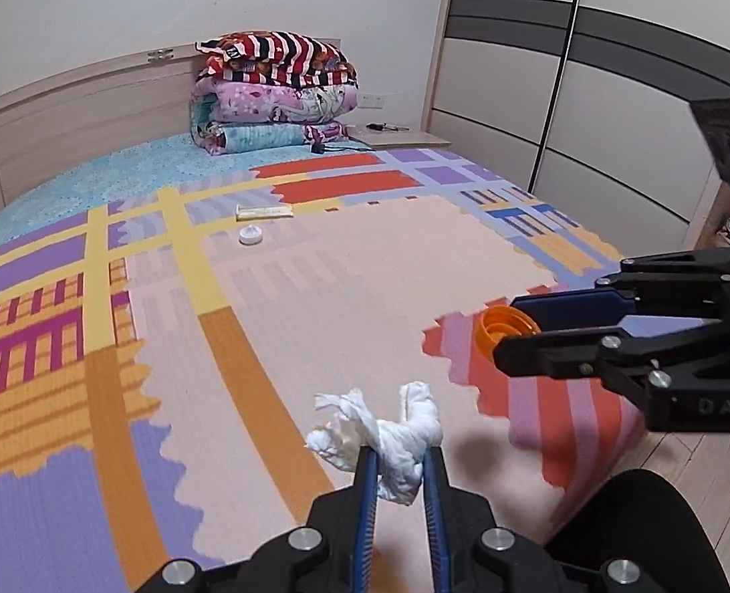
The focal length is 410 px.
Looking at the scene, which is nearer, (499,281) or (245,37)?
(499,281)

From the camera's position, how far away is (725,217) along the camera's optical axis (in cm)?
133.0

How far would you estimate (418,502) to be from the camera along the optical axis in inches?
6.94

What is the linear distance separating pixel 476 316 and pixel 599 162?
1.725 m

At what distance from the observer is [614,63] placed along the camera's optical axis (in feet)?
4.427

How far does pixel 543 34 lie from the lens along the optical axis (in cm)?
158.1

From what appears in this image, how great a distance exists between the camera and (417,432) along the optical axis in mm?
113

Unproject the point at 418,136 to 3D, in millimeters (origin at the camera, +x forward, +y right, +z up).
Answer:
(2203, 287, 922)

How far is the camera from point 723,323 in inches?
3.92

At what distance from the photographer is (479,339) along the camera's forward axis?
0.169 m

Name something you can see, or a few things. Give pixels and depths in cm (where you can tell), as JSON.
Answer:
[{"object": "wooden headboard", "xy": [80, 101]}, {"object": "flat pale packet", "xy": [263, 212], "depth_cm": 40.4}, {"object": "crumpled white tissue", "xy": [387, 439], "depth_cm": 10.8}, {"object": "sliding wardrobe", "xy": [600, 57], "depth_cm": 139.5}]

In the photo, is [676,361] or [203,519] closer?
[676,361]

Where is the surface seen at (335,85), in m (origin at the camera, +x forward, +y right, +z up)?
(1.588, -0.137, 0.908)

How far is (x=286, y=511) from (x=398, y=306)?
0.172 meters

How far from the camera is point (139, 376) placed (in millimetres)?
223

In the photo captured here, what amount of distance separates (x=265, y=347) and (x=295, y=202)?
224 mm

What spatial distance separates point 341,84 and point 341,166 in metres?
1.300

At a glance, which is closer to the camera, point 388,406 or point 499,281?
point 388,406
